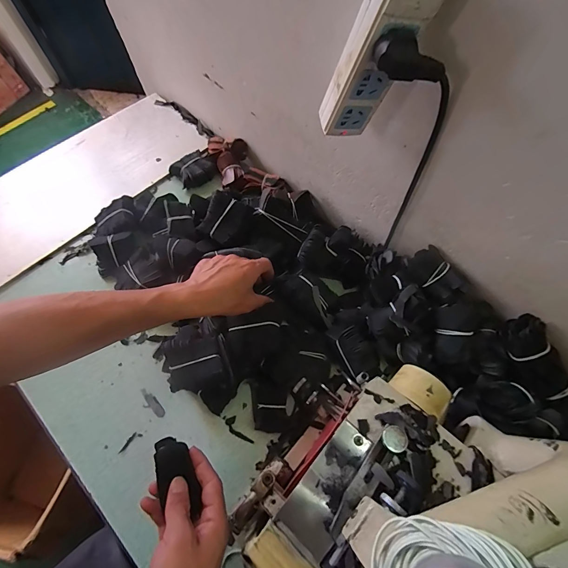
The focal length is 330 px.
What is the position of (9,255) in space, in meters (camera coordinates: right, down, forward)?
(-0.481, -0.050, 0.573)

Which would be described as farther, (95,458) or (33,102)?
(33,102)

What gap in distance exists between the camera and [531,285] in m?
0.393

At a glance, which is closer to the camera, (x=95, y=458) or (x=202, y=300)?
(x=202, y=300)

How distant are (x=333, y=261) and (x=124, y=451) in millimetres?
414

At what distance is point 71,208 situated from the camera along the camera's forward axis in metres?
0.623

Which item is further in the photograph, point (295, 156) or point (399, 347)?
point (295, 156)

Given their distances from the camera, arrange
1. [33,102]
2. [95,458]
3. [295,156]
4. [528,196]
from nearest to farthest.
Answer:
[528,196] < [95,458] < [295,156] < [33,102]

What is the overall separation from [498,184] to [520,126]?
62 mm

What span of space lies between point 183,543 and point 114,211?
0.491 m

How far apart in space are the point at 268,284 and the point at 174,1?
1.607ft

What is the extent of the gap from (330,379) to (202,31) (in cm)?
58.8

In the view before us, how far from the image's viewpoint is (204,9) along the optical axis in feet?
1.662

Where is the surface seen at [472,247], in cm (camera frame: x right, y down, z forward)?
(24.2, -4.8, 42.2)

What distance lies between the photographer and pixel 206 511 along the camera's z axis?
320mm

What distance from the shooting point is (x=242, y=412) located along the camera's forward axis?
0.471 meters

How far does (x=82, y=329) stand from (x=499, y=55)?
43.8 centimetres

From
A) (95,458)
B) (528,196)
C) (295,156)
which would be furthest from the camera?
(295,156)

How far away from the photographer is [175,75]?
69.5cm

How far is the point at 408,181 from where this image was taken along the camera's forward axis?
16.68 inches

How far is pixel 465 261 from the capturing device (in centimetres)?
44.6

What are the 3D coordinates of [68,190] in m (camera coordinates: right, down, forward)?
(-0.420, -0.182, 0.640)

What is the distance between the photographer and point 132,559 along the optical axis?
0.398 m
